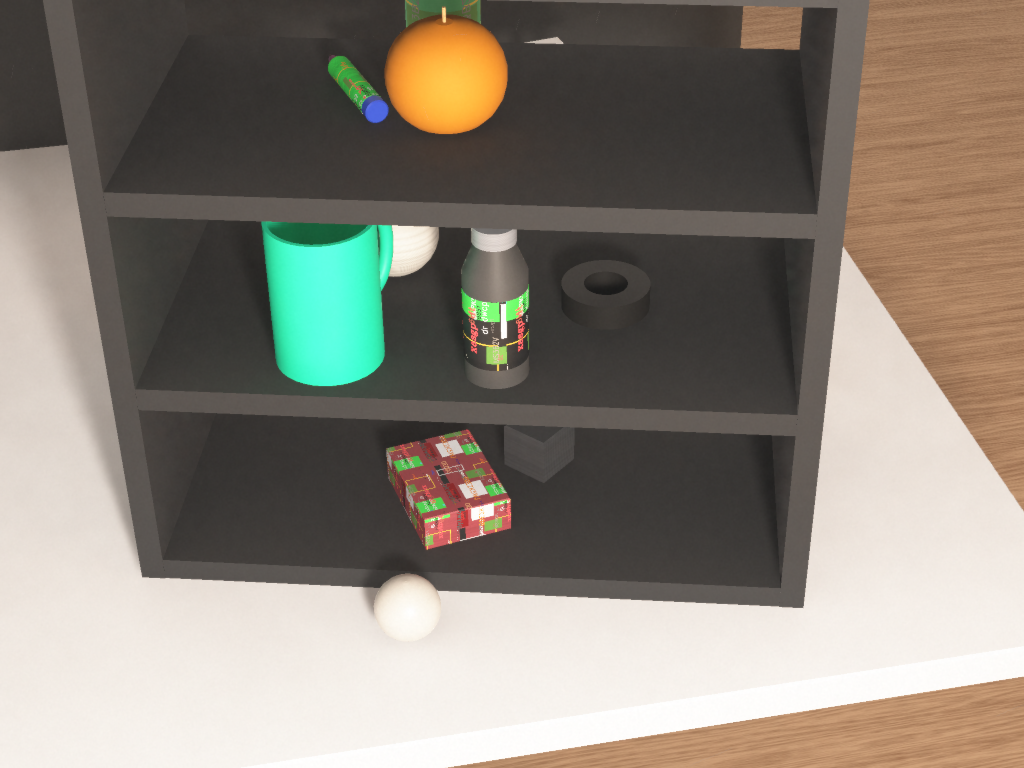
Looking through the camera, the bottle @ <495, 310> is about 1.2 m away.
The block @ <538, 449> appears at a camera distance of 1.4 m.
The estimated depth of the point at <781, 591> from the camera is 1.3 m.
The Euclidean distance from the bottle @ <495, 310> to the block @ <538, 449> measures 0.2 m.
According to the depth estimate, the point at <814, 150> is 1.2 m from the camera.
